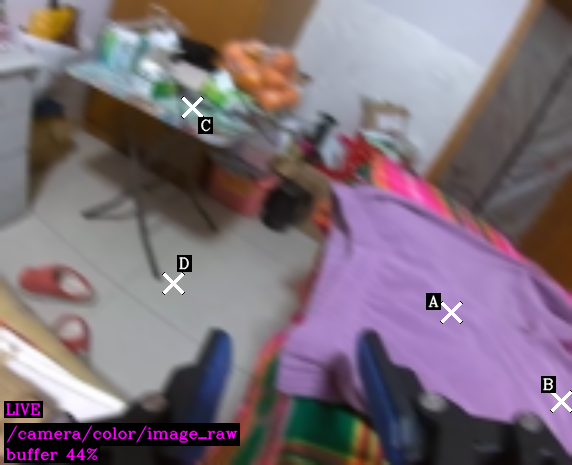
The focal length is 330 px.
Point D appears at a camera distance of 107.5 centimetres.
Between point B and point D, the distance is 108.1 centimetres.
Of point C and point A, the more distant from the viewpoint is point C.
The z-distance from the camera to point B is 20.4 centimetres.
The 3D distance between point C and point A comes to 77.2 centimetres.
